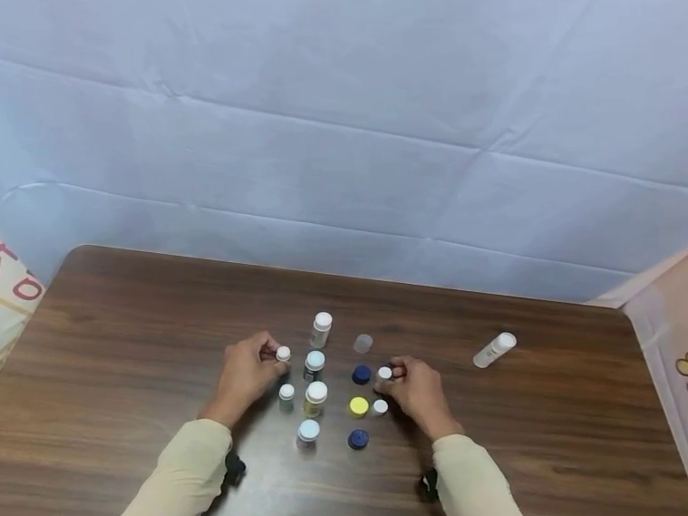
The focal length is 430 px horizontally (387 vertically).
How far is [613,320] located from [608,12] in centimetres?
60.1

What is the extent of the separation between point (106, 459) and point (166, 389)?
4.75 inches

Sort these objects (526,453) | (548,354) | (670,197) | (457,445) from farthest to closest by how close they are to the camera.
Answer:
(548,354)
(526,453)
(670,197)
(457,445)

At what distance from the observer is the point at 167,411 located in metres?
0.593

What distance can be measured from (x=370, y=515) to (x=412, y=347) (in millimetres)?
273

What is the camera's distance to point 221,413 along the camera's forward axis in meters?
0.494

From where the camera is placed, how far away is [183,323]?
689mm

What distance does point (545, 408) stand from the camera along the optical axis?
25.71 inches

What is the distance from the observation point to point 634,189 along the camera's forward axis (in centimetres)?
52.3

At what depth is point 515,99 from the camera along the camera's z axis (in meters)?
0.444

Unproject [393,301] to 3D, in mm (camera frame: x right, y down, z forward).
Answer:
(85, 85, 753)

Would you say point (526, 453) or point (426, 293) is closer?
point (526, 453)

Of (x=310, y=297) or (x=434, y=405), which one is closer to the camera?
(x=434, y=405)

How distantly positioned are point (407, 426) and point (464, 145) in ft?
1.408

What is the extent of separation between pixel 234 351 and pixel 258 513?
0.232m

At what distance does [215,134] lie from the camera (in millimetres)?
507

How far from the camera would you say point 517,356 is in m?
0.705

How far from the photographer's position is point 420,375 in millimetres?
570

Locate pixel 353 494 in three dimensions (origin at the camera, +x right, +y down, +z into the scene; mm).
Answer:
(12, 346, 548)

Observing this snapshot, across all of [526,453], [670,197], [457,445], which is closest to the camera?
[457,445]

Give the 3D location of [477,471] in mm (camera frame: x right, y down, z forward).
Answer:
(146, 259, 462)

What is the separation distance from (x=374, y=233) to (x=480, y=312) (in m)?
0.256

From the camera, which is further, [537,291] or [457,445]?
[537,291]
